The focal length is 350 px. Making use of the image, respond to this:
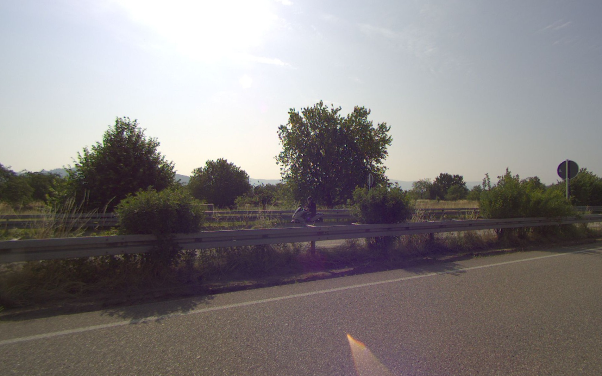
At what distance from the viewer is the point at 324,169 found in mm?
31639

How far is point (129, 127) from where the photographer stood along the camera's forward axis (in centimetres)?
1820

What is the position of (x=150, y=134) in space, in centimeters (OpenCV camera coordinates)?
(-808, -278, 1856)

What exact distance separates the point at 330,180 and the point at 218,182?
119 feet

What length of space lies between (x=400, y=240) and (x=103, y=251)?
6.85 meters

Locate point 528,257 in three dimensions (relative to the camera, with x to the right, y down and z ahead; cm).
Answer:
(533, 156, 812)

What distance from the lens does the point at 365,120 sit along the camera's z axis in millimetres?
33098

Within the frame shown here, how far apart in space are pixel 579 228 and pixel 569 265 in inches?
362

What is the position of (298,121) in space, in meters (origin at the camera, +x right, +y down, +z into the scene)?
(-0.30, -6.46, 35.05)

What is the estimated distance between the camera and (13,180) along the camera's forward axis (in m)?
51.4

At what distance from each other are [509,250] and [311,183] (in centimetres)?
2619

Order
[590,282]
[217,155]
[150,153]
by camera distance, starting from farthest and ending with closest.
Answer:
[217,155] → [150,153] → [590,282]

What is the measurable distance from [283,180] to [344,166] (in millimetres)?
5553

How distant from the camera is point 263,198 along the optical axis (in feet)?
143

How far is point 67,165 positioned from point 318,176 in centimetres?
2142

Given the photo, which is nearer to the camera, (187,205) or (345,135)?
(187,205)

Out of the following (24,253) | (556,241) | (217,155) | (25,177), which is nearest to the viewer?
(24,253)

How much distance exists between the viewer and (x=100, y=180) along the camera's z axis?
53.1 feet

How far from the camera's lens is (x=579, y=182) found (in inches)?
1670

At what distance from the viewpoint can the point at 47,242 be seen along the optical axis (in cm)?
499

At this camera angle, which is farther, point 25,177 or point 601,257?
point 25,177

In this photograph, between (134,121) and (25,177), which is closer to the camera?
(134,121)

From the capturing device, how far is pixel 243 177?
6701cm
